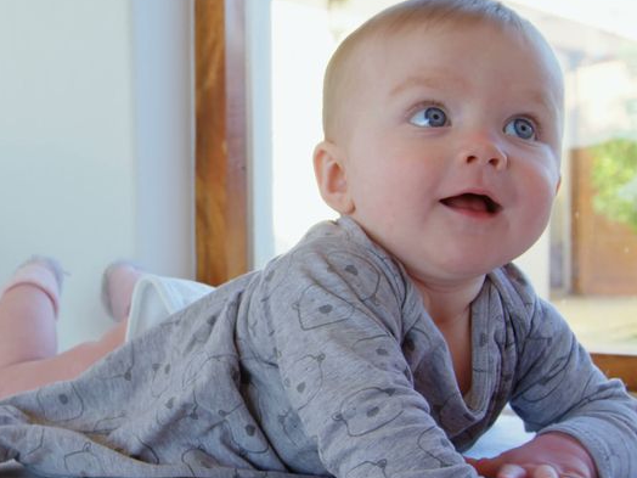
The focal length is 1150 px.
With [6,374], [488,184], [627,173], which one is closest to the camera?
[488,184]

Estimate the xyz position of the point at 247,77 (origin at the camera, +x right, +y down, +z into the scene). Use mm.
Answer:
(-103, -234, 1668)

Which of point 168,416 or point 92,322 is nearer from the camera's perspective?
point 168,416

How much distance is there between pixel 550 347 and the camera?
1.01m

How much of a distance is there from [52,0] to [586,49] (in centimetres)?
73

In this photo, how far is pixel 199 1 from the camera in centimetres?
163

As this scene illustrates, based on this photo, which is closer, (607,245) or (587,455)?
(587,455)

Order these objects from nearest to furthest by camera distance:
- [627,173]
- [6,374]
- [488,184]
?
[488,184], [6,374], [627,173]

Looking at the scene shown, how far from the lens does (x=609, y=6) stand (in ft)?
5.02

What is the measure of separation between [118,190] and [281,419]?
74 centimetres

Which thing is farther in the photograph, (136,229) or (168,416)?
(136,229)

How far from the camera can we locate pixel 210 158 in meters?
1.63

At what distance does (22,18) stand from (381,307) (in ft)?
3.33

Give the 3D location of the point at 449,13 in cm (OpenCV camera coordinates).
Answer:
(10, -17, 88)

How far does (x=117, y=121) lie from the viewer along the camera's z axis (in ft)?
5.15

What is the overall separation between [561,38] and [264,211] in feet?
1.54

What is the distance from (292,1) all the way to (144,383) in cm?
93

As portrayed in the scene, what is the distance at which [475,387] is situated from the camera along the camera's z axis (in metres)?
0.95

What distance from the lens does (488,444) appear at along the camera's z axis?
1117mm

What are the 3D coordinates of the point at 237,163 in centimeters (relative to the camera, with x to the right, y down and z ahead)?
(-12, -11, 164)

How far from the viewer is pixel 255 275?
0.95 meters

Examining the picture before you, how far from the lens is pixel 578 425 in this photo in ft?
3.13

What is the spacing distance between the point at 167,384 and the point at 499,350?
0.27 metres
